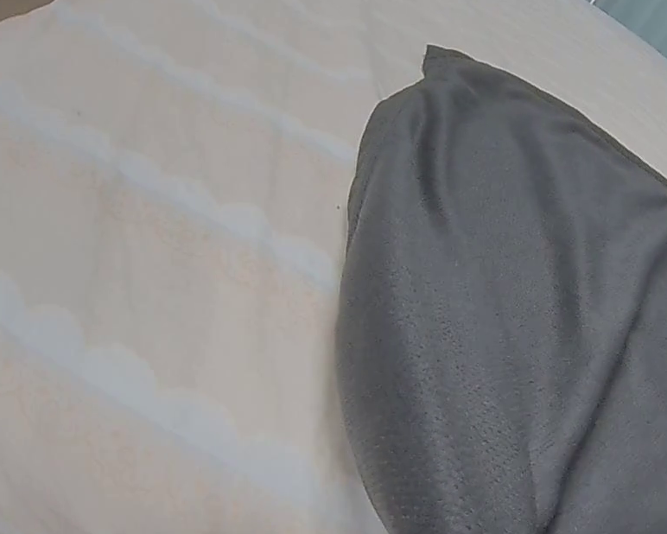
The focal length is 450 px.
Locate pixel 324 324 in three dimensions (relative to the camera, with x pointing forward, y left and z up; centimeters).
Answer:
(16.3, 0.4, -2.0)

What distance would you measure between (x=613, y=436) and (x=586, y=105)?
0.376 meters

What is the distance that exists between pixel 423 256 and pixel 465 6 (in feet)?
1.563

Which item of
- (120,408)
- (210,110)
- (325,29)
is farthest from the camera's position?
(325,29)

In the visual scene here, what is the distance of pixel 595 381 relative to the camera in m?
0.169

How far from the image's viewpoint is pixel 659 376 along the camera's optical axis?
18.5cm

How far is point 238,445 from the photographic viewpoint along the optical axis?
13.0cm

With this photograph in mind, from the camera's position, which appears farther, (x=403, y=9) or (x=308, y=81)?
(x=403, y=9)

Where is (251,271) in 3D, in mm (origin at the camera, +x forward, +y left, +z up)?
(173, 30, -1)

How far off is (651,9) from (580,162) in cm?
146.3

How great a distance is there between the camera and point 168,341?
147 millimetres

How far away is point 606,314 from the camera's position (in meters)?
0.195

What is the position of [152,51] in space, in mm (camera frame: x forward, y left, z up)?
(258, 107, 123)

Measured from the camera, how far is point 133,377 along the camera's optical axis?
0.452 ft

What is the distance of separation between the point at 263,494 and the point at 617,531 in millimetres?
136

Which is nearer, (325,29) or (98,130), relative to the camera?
(98,130)

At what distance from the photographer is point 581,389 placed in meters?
0.165

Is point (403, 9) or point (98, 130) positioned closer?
point (98, 130)

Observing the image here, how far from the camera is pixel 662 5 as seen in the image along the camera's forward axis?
1148 millimetres

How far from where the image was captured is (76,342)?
0.142 metres

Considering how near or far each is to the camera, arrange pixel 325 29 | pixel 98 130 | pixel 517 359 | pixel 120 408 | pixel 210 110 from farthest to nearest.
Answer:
pixel 325 29, pixel 210 110, pixel 98 130, pixel 517 359, pixel 120 408

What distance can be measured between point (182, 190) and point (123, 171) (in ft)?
0.089

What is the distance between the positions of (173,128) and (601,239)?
23.1 centimetres
